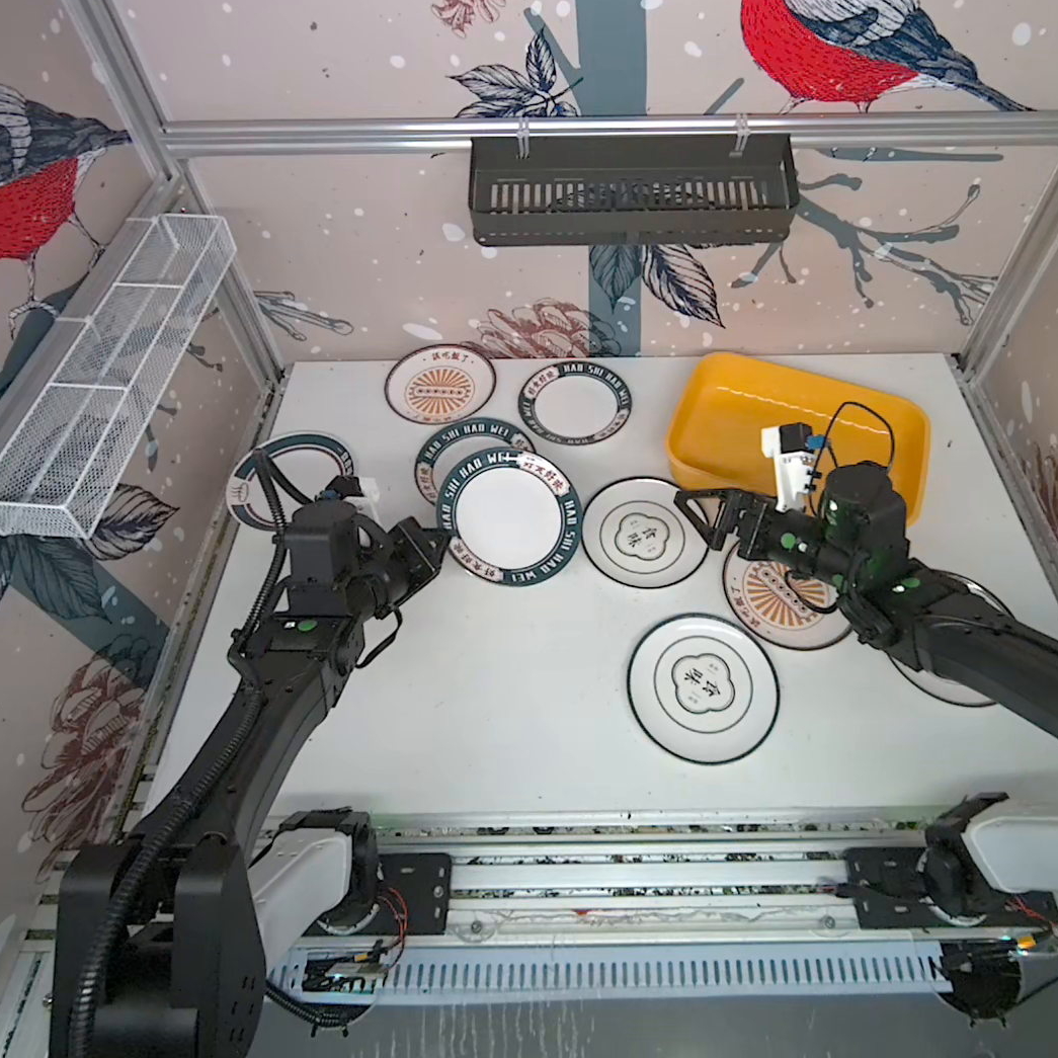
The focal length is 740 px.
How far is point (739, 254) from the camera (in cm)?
112.4
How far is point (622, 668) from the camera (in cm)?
89.8
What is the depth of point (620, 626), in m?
0.942
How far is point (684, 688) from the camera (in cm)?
88.5
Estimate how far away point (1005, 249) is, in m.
1.102
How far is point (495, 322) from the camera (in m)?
1.213
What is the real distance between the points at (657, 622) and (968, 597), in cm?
39.5
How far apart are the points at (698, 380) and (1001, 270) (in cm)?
49.2
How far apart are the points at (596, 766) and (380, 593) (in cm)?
32.9
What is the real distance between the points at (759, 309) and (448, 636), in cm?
69.9
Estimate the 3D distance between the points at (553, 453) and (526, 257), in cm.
30.0
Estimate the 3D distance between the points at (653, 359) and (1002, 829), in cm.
80.7
